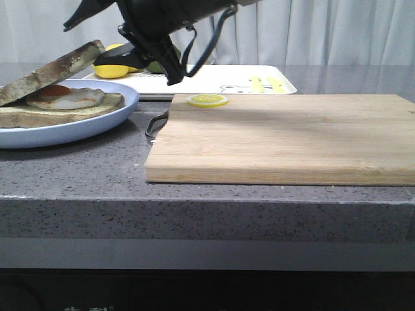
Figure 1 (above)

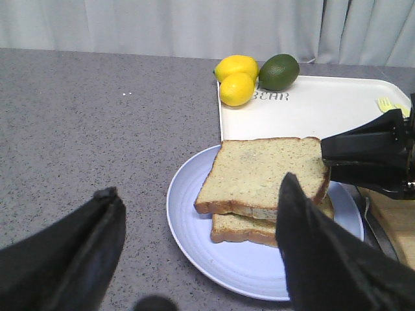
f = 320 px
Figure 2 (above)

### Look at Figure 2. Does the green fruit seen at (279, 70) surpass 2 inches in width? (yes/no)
Yes

